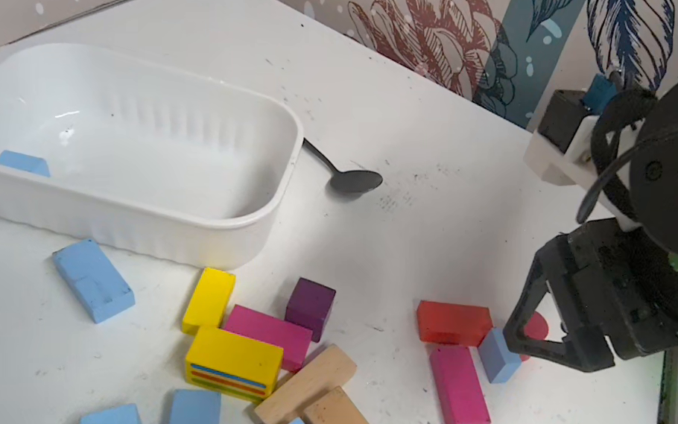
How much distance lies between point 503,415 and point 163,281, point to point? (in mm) 275
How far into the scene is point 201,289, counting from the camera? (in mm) 377
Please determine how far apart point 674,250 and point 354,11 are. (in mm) 677
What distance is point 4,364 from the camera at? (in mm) 326
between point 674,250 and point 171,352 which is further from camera point 171,352
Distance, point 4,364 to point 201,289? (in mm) 127
